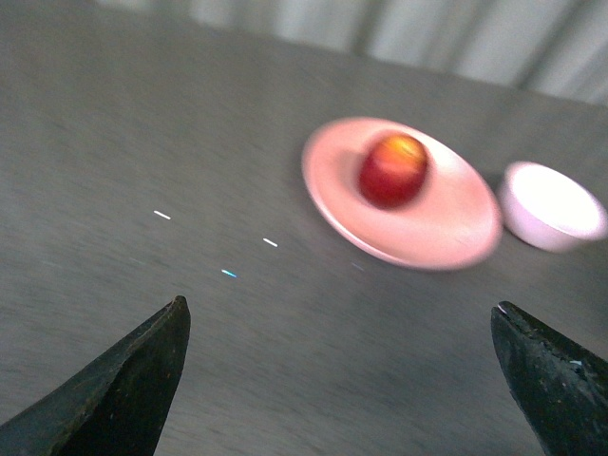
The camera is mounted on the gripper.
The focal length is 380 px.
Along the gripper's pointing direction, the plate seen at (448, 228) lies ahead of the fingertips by 29.4 centimeters.
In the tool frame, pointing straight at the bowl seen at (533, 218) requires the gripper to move down.
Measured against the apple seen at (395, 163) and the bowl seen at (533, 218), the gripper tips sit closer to the apple.
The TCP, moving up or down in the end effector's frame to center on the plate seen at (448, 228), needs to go 13.9 centimeters down.
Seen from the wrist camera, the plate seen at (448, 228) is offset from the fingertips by 15.6 centimeters to the right.
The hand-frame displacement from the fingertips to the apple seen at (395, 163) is 8.3 centimeters to the right, 5.9 centimeters down and 28.2 centimeters forward.
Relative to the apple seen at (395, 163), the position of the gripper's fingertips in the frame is lower.
